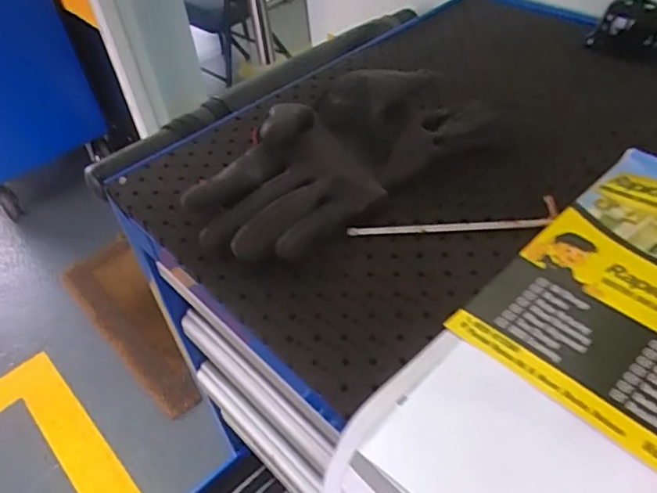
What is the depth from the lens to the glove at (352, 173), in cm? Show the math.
Opposite edges: (199, 236), (450, 83)
Real size across the line of sight ≈ 19.9 cm
Size in pixels = √((450 − 199)² + (236 − 83)²) = 294 px
Focal length ≈ 560 px
Depth = focal length × real size ÷ size in pixels = 560 × 19.9 ÷ 294 = 37.9 cm
